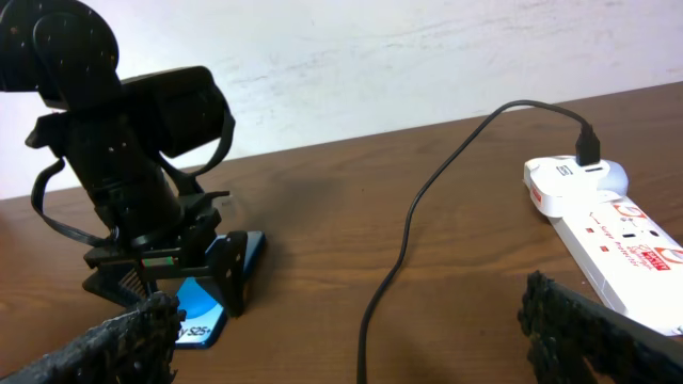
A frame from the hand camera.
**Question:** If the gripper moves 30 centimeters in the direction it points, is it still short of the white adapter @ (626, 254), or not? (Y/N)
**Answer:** N.

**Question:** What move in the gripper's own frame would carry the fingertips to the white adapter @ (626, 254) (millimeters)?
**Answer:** 206 millimeters to the right / 73 millimeters down / 134 millimeters forward.

